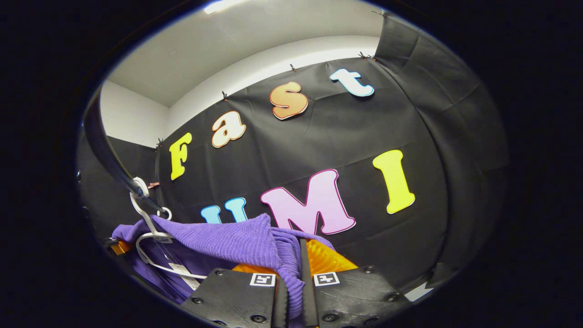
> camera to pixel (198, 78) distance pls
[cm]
139.9 cm
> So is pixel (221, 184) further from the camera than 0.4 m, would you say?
Yes
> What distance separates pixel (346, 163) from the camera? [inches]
22.2 in
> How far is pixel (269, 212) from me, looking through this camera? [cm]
59.5 cm
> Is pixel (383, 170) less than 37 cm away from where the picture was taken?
No
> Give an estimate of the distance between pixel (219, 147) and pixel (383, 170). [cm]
82.2 cm
